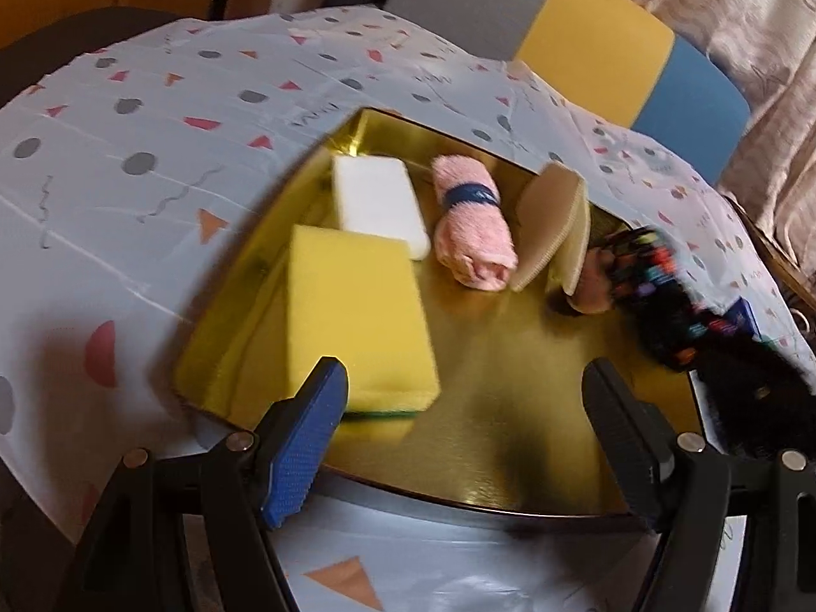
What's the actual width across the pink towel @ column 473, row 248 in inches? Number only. 1.8
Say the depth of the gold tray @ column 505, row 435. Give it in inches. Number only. 8.0
